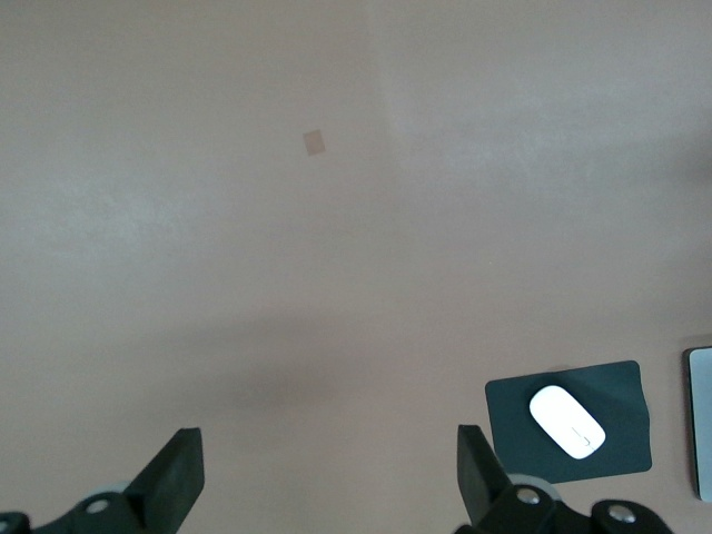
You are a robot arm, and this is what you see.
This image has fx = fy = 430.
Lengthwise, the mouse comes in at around eleven centimetres.
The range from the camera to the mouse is fifty-seven centimetres.
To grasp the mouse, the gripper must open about six centimetres.
